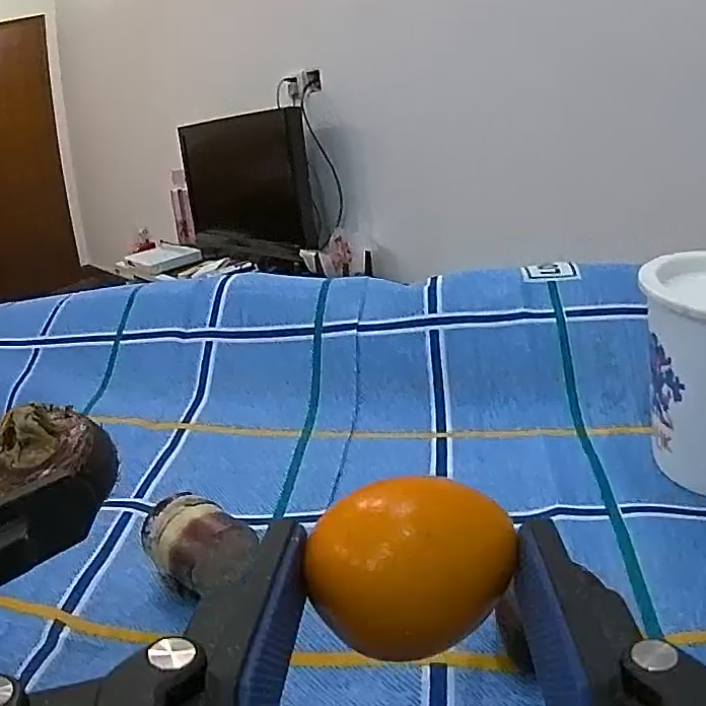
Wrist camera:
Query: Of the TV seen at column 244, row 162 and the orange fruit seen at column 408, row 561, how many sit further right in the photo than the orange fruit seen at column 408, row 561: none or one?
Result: none
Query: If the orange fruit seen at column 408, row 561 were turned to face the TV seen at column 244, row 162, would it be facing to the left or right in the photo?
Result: left
